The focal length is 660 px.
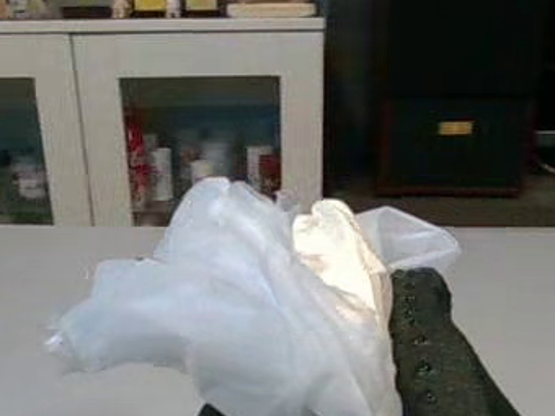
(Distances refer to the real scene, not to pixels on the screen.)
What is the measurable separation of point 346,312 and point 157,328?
2.0 centimetres

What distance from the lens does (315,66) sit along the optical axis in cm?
93.9

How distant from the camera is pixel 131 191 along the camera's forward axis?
3.322 ft

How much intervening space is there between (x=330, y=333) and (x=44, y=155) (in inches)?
39.38

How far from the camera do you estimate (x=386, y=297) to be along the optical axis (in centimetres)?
8.0

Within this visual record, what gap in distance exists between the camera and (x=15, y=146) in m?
1.021

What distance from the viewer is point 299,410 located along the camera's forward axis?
0.062 m

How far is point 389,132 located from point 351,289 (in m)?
0.939

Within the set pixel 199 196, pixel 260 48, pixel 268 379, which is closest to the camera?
pixel 268 379

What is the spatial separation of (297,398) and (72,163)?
990 millimetres

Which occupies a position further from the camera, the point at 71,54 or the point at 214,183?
the point at 71,54

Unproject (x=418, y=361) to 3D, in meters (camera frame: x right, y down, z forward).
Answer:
(0.015, 0.016, 0.069)

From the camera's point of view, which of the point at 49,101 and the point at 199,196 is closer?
the point at 199,196

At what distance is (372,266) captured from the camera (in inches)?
3.29

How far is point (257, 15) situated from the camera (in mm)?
967

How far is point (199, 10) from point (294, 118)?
334 mm

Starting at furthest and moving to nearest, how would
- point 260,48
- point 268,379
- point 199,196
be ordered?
point 260,48
point 199,196
point 268,379

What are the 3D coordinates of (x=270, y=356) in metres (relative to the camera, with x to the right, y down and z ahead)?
(-0.001, 0.014, 0.063)

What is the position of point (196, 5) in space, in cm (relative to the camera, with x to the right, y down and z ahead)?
(-13.8, -34.8, 116.8)

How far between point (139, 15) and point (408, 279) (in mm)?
1159

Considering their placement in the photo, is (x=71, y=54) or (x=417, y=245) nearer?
(x=417, y=245)

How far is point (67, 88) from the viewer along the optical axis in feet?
3.186

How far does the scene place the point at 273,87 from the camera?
3.158 ft
